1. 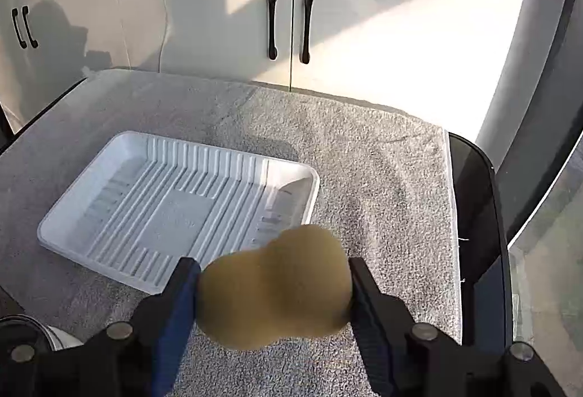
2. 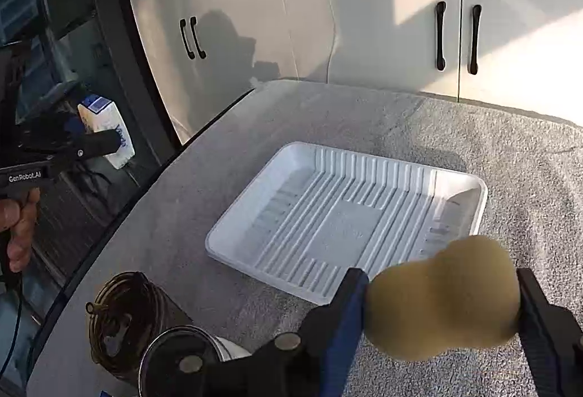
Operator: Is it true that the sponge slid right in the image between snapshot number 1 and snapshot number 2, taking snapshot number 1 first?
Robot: Yes
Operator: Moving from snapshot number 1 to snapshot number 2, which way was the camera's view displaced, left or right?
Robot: Left
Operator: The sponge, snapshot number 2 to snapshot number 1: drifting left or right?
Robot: Left
